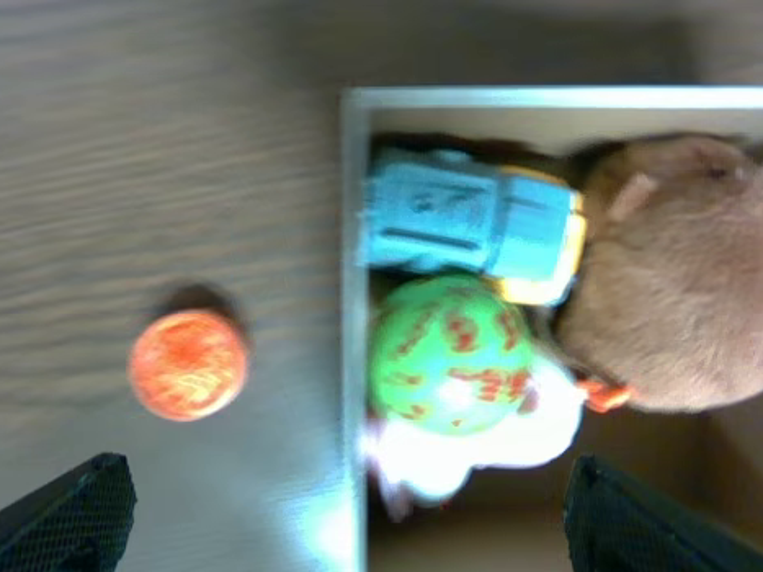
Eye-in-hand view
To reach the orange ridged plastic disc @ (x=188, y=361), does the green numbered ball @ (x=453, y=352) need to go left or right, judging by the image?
left
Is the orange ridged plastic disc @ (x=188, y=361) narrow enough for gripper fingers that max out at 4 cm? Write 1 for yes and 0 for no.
0
